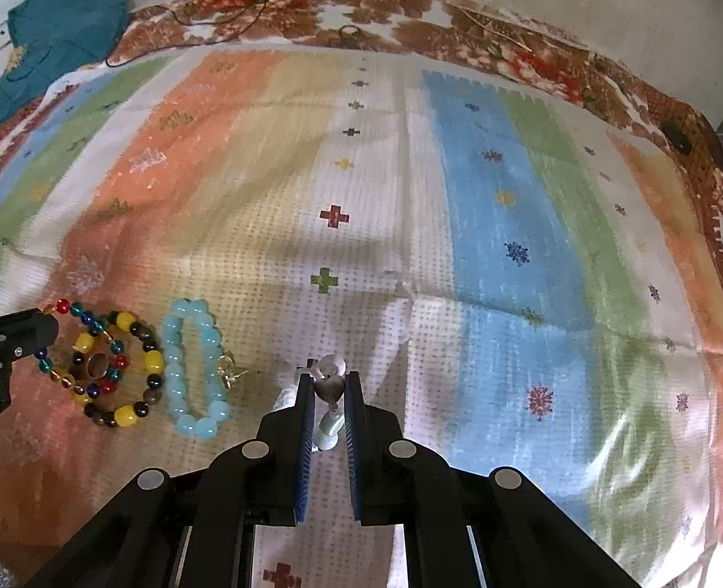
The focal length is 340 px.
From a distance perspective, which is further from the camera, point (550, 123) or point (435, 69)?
point (435, 69)

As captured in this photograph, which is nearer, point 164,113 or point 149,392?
point 149,392

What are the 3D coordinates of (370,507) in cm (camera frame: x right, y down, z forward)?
(0.3, 4.7, 6.5)

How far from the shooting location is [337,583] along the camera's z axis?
0.397 ft

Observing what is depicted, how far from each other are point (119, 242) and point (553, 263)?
341mm

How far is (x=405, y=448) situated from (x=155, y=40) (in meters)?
0.79

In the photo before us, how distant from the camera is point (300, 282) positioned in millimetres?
204

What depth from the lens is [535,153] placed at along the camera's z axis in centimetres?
32.9

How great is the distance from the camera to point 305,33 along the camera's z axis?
0.45m

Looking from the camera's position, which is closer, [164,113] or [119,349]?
[119,349]

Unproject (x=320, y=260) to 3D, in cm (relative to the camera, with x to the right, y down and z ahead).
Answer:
(-2.5, -2.1, 21.2)

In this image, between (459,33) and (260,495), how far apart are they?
0.71 meters

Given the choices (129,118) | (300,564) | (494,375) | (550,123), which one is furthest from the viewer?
(550,123)

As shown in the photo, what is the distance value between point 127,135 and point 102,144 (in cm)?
3.3

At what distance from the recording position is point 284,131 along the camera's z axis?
0.941 ft

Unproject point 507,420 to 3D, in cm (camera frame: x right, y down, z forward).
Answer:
(8.6, 7.2, 17.4)

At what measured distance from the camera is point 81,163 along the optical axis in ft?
0.82

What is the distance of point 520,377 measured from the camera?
18.7 cm

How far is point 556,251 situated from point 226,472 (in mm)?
278

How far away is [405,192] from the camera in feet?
0.84

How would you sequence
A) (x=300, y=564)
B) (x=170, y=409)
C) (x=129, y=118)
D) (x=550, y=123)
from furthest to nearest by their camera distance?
(x=550, y=123), (x=129, y=118), (x=170, y=409), (x=300, y=564)

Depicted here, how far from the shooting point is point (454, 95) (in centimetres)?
37.2

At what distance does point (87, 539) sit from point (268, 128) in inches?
12.92
